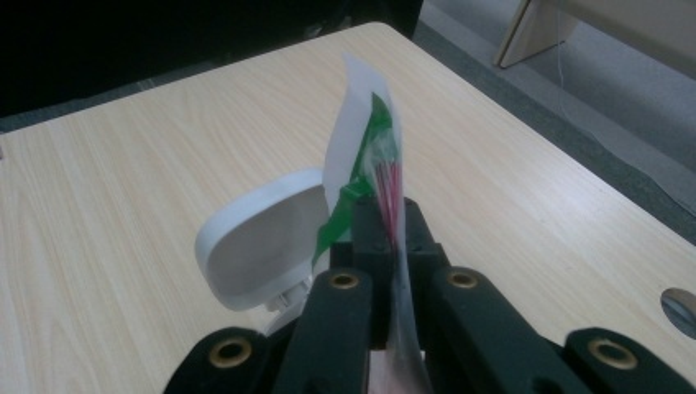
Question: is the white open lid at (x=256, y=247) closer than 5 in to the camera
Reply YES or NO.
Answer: NO.

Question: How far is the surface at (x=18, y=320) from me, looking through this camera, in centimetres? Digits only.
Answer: 27.4

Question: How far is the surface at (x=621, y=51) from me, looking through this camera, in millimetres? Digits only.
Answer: 1819

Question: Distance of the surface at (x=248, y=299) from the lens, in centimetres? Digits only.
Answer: 18.1

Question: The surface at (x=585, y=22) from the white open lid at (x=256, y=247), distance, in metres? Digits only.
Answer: 1.656

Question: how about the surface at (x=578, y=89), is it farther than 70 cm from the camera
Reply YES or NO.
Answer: YES.

